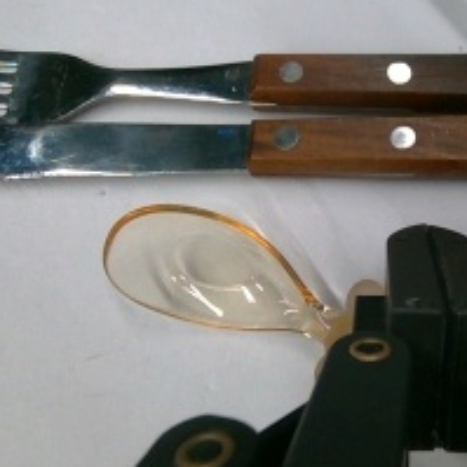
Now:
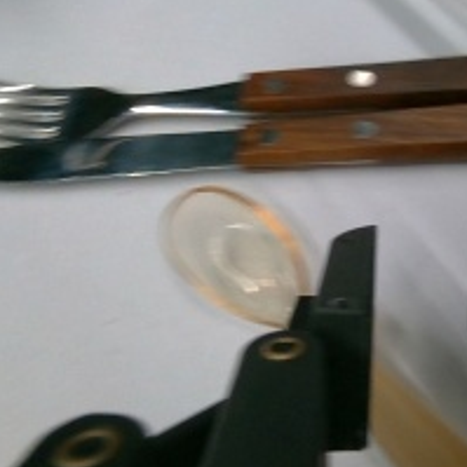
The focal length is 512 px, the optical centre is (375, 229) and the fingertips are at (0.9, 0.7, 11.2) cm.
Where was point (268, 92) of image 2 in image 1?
[284, 81]
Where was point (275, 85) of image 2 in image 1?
[293, 72]
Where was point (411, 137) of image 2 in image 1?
[458, 151]
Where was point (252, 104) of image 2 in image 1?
[264, 94]
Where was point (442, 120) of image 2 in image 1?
out of view
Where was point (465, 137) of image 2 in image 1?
out of view
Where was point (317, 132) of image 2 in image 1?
[346, 137]
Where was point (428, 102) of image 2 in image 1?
out of view
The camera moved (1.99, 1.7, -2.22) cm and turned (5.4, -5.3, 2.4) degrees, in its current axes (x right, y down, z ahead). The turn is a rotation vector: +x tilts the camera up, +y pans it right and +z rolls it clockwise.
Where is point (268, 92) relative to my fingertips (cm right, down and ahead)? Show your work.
Same point in image 1: (284, 81)
Lens distortion: small
With the camera's turn undone = (284, 81) rotated by (-5.4, 5.3, -2.4) degrees = (329, 136)
Shift in x = 329 - 268 = 61 px
Pixels from centre = 329 - 375 = -46 px
Depth = (focal length * move right - pixels from centre * move ahead) / shift = (512 * 1.99 - (-46) * (-2.22)) / 61 = (1018.88 - 102.12) / 61 = 916.76 / 61 = 15.0 cm
Right of the camera = (x - centre x) * depth / focal length = (268 - 375) * 15.0 / 512 = -3.1 cm
Down from the camera = (y - centre y) * depth / focal length = (92 - 229) * 15.0 / 512 = -4.0 cm
Offset = (right, down, depth) - fingertips = (-3.1, -4.0, 15.0) - (0.9, 0.7, 11.2) = (-4.0, -4.7, 3.8) cm
If I closed now, would that point be between the fingertips? no
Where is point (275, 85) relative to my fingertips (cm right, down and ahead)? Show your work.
Same point in image 1: (293, 72)
Lens distortion: small
With the camera's turn undone = (293, 72) rotated by (-5.4, 5.3, -2.4) degrees = (337, 127)
Shift in x = 337 - 275 = 62 px
Pixels from centre = 337 - 375 = -38 px
Depth = (focal length * move right - pixels from centre * move ahead) / shift = (512 * 1.99 - (-38) * (-2.22)) / 62 = (1018.88 - 84.36) / 62 = 934.52 / 62 = 15.1 cm
Right of the camera = (x - centre x) * depth / focal length = (275 - 375) * 15.1 / 512 = -2.9 cm
Down from the camera = (y - centre y) * depth / focal length = (85 - 229) * 15.1 / 512 = -4.2 cm
Offset = (right, down, depth) - fingertips = (-2.9, -4.2, 15.1) - (0.9, 0.7, 11.2) = (-3.8, -4.9, 3.9) cm
If I closed now, would that point be between the fingertips? no
